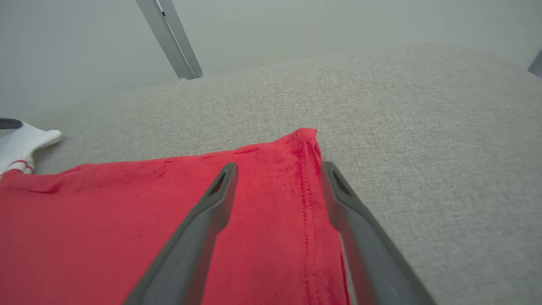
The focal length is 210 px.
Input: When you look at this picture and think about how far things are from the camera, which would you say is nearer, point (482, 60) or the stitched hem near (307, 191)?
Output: stitched hem near (307, 191)
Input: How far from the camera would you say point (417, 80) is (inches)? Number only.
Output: 7.9
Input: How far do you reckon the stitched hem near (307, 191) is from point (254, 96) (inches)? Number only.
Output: 5.1
